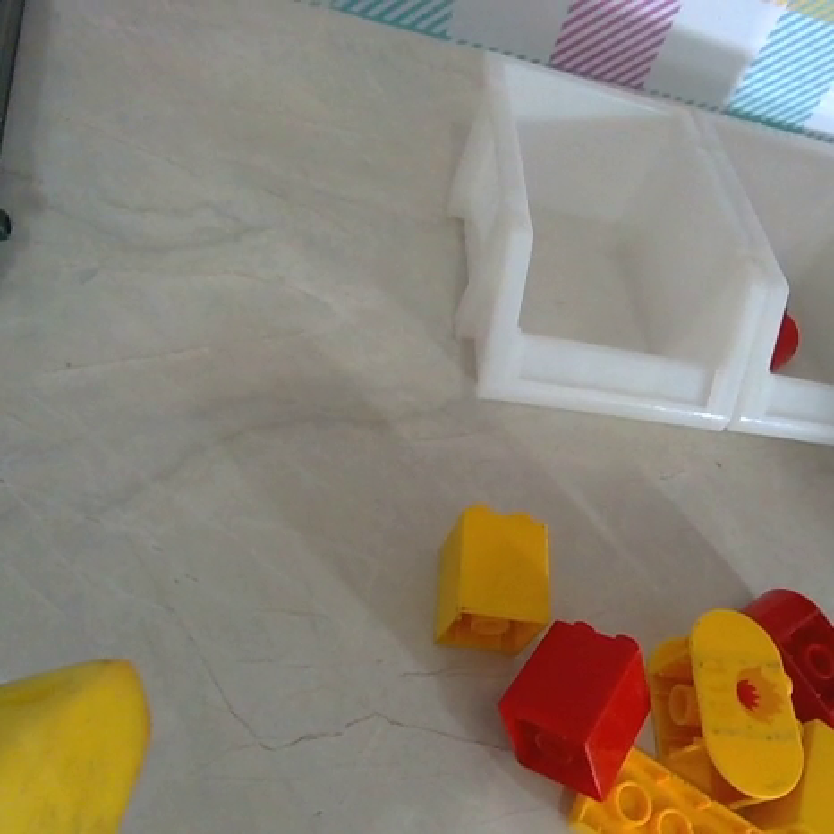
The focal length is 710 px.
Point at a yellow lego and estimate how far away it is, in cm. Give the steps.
Pixel: (494, 555)
Edge pixels: (490, 650), (501, 517)
Size in pixels = sqrt((501 - 490)^2 + (650 - 517)^2) = 133 px
Physical size: about 4.7 cm
Distance from the camera = focal length * physical size / size in pixels = 710 * 4.7 / 133 = 25.1 cm
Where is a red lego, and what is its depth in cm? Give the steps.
Pixel: (575, 707)
Edge pixels: (541, 773), (609, 637)
Size in pixels = sqrt((609 - 541)^2 + (773 - 637)^2) = 152 px
Physical size: about 4.9 cm
Distance from the camera = focal length * physical size / size in pixels = 710 * 4.9 / 152 = 22.9 cm
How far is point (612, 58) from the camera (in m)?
0.574
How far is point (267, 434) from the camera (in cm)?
27.5
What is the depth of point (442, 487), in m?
0.287
